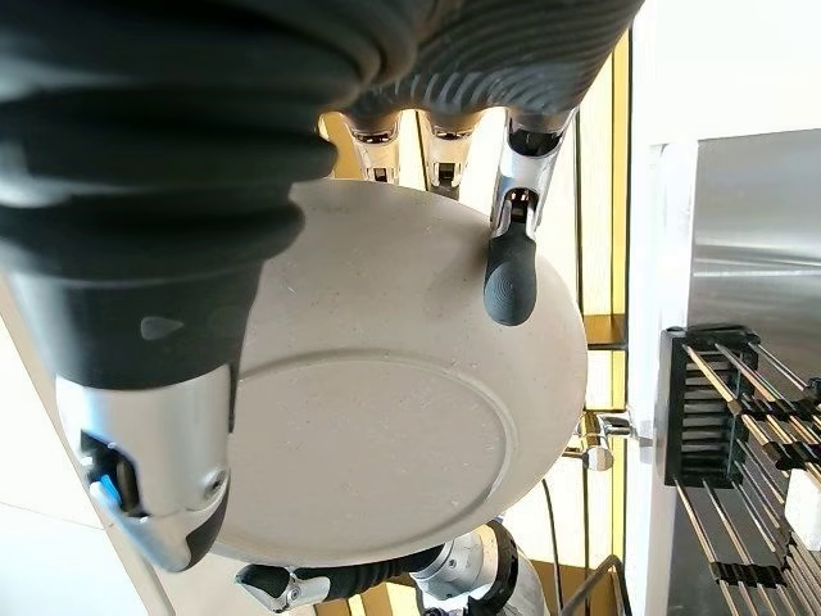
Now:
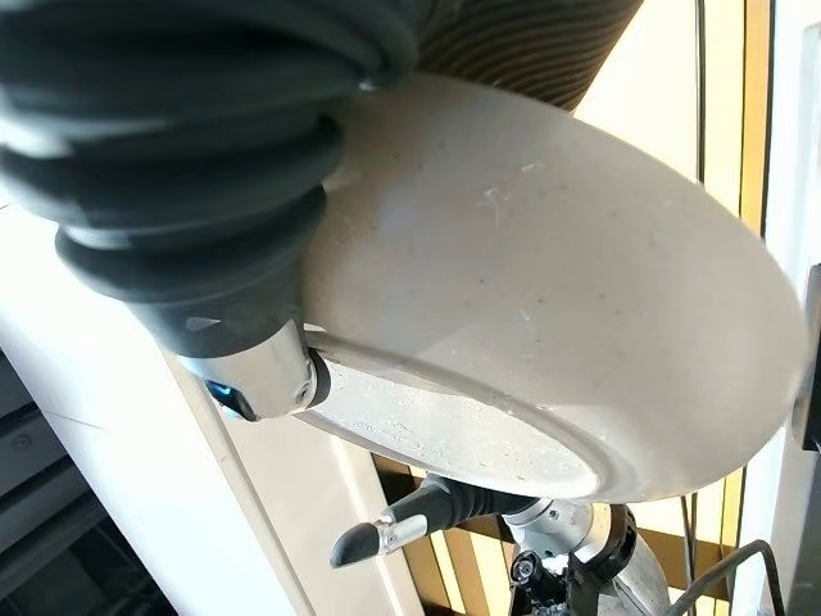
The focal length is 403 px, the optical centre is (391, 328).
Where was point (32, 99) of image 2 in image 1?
on the gripper
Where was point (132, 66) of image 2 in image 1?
on the gripper
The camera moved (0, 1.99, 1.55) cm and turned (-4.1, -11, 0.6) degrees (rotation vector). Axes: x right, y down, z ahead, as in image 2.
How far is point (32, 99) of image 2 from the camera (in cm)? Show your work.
In image 1: it moves with the camera, so can't triangulate
Depth ~ 4.7 cm
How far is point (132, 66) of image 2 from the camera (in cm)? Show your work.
In image 1: it moves with the camera, so can't triangulate
Depth ~ 4.7 cm
